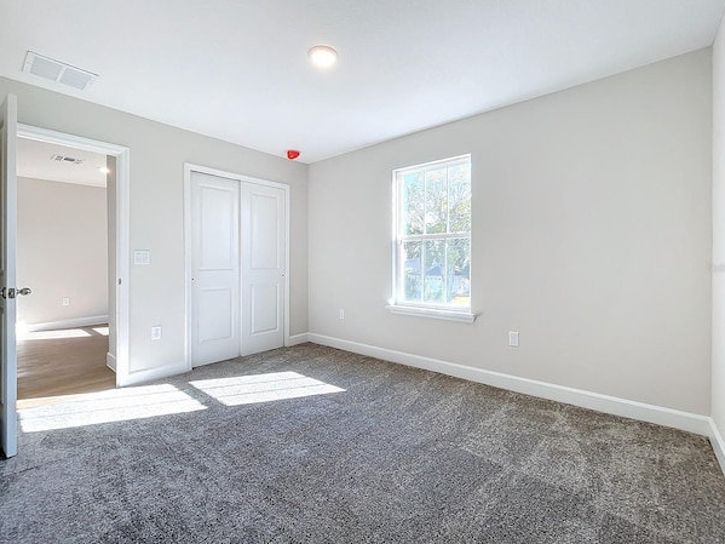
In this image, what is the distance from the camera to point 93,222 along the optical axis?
6384 millimetres

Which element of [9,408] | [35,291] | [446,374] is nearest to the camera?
[9,408]

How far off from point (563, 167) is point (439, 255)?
1330mm

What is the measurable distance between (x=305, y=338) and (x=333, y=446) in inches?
110

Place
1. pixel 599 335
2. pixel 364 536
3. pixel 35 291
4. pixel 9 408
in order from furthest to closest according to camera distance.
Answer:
pixel 35 291 > pixel 599 335 > pixel 9 408 > pixel 364 536

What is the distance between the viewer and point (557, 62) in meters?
2.36

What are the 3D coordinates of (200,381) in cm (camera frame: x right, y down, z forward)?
(-154, 103, 336)

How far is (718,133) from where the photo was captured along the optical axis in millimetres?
2042

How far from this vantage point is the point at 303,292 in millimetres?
4890

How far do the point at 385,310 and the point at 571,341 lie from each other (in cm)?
188

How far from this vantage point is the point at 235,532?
1.48m

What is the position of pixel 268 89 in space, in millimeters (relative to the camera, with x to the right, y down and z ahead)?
(-744, -1443, 2756)

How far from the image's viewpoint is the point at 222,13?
1916 mm

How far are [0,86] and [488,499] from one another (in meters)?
4.14

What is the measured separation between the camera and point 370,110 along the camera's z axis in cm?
314

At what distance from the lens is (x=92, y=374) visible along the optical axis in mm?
3525

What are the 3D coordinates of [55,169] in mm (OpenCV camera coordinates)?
(-4464, -1498, 5119)

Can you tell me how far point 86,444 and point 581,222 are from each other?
12.2ft

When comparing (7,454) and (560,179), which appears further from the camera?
(560,179)

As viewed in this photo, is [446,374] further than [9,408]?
Yes

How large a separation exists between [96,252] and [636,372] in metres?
7.95

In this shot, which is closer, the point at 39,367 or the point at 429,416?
the point at 429,416

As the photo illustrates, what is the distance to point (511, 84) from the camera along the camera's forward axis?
8.68 ft
